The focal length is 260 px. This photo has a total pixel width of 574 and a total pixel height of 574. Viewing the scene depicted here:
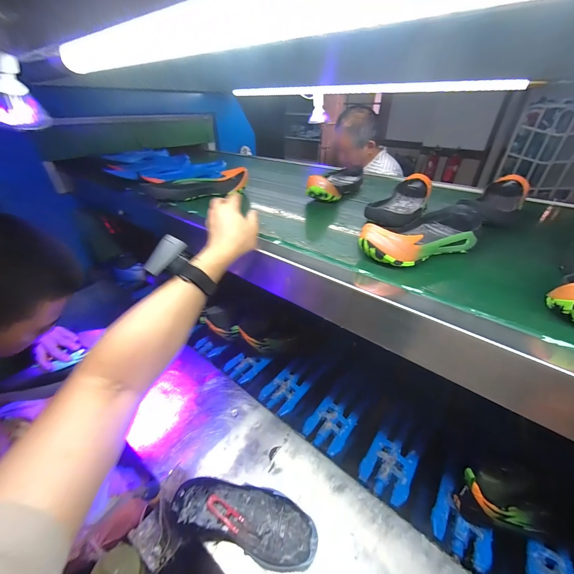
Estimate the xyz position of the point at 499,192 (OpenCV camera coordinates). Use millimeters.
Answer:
(542, -242, 666)

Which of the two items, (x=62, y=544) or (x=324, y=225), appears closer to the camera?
(x=62, y=544)

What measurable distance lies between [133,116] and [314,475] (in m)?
1.482

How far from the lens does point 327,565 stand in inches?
16.34

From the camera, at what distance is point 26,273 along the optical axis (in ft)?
1.262

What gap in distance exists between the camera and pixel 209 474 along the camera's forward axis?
51.0 centimetres

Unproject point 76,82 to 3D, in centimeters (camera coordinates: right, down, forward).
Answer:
(-69.6, -67.4, 86.3)

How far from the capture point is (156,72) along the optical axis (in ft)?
3.749

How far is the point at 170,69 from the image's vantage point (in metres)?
1.185

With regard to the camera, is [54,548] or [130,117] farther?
[130,117]

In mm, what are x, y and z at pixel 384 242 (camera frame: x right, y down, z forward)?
(139, -63, 372)

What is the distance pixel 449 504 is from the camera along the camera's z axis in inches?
19.78

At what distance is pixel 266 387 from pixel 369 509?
1.114ft

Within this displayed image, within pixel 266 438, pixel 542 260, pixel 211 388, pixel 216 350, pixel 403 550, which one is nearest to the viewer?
pixel 542 260

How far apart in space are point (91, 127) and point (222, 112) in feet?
2.250

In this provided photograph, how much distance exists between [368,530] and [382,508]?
4.3 cm

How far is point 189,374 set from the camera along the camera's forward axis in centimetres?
69.2

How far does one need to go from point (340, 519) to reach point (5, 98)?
2.733 feet

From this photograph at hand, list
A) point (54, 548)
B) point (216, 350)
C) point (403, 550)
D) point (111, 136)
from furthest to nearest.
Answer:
point (111, 136)
point (216, 350)
point (403, 550)
point (54, 548)

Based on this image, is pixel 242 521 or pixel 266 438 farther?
pixel 266 438

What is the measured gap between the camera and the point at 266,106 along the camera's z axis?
1577mm

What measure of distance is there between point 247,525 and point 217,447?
155mm

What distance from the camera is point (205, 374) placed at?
0.703 metres
